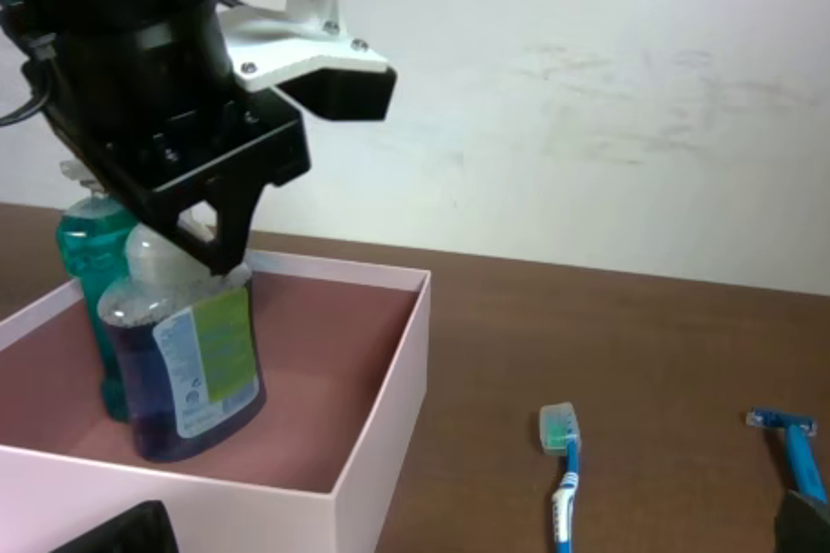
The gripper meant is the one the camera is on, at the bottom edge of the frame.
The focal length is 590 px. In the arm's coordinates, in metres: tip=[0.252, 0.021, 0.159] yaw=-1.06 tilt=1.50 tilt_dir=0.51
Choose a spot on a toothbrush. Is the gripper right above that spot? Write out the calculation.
Toothbrush: pixel (559, 418)
Where the gripper would land: below the image
Gap right in the image ≈ 0.072 m
Gap up in the image ≈ 0.230 m
Image right, in the arm's axes = (cos(yaw), sin(yaw)) = (cos(-1.06), sin(-1.06)) = (0.489, -0.872)
Image up, in the arm's axes = (-sin(yaw), cos(yaw)) = (0.872, 0.489)
Move = gap right · image right + gap up · image up = 0.072 · (0.489, -0.872) + 0.230 · (0.872, 0.489) = (0.236, 0.050) m
New position = tip + move = (0.252, 0.021) + (0.236, 0.050) = (0.488, 0.071) m
Length of the move = √(0.236² + 0.050²) = 0.241 m
Lined up (within 0.02 m)? 0.241 ≥ 0.02, so no
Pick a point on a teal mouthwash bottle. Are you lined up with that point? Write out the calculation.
Teal mouthwash bottle: pixel (95, 225)
Where the gripper would land: below the image
Gap right in the image ≈ -0.186 m
Gap up in the image ≈ 0.218 m
Image right, in the arm's axes = (cos(yaw), sin(yaw)) = (cos(-1.06), sin(-1.06)) = (0.489, -0.872)
Image up, in the arm's axes = (-sin(yaw), cos(yaw)) = (0.872, 0.489)
Move = gap right · image right + gap up · image up = -0.186 · (0.489, -0.872) + 0.218 · (0.872, 0.489) = (0.099, 0.269) m
New position = tip + move = (0.252, 0.021) + (0.099, 0.269) = (0.351, 0.290) m
Length of the move = √(0.099² + 0.269²) = 0.287 m
Lined up (within 0.02 m)? 0.287 ≥ 0.02, so no
